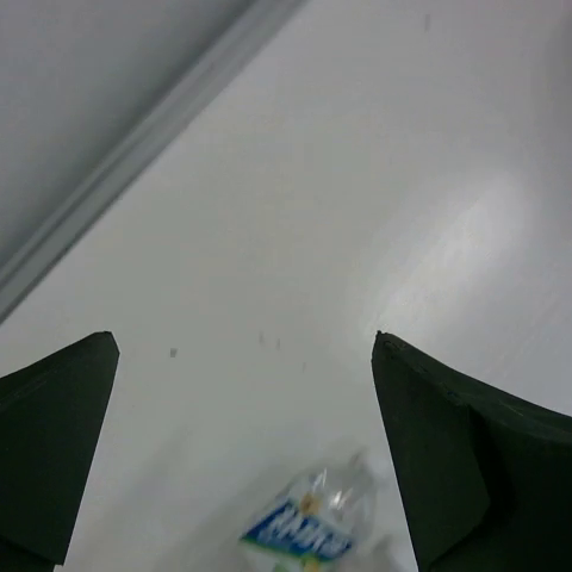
**The bottle at x=318, y=518, left or right of the fingertips, and how much? In millimeters, please. Reply in plain English.**
50 mm to the right, roughly.

**What forward distance along the approach axis separates the fingertips from the bottle at x=318, y=518? In millimeters, please. Reply in plain English.**
Approx. 8 mm.

